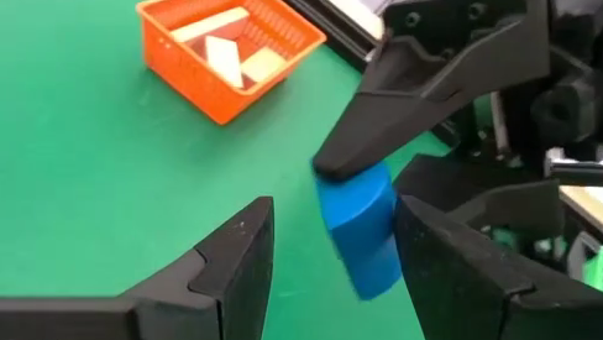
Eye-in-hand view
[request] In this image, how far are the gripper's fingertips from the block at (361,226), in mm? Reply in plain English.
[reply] From the end effector fingertips to the block at (361,226) it is 8 mm.
